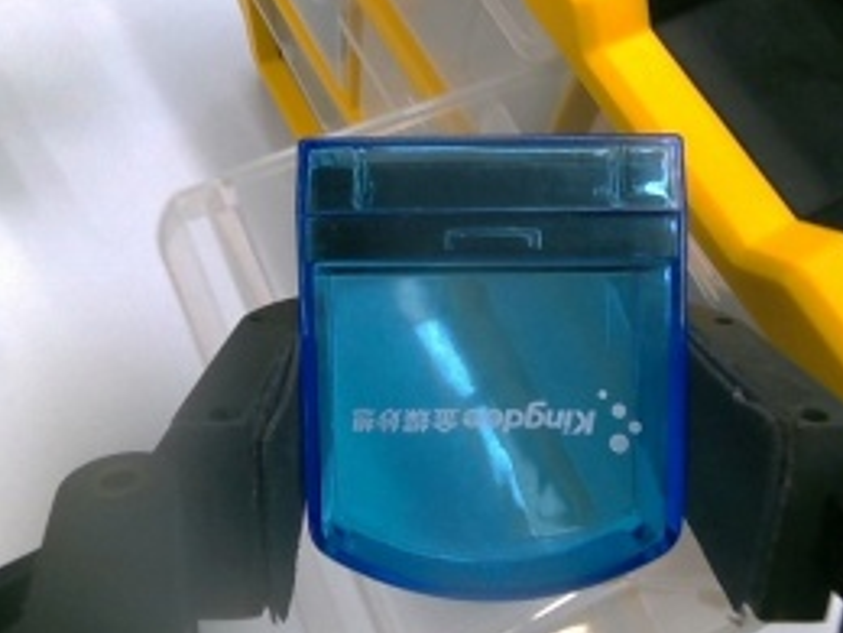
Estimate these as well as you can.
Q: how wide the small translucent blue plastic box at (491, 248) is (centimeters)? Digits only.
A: 4.2
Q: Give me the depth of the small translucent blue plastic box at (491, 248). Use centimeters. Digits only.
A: 7.8
